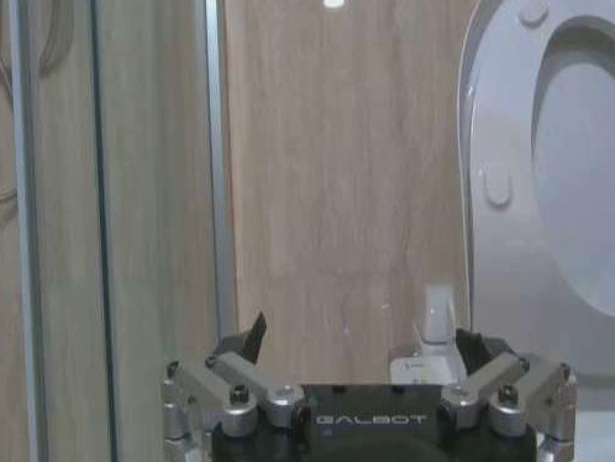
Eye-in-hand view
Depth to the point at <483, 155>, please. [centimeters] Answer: Roughly 48.2 cm
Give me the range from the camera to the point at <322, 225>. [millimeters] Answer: Roughly 785 mm
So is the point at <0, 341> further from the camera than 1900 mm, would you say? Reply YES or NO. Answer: NO
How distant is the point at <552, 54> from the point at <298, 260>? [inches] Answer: Roughly 19.8 in
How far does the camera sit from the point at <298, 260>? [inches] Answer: Roughly 31.0 in
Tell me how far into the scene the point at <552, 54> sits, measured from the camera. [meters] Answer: Roughly 0.536 m
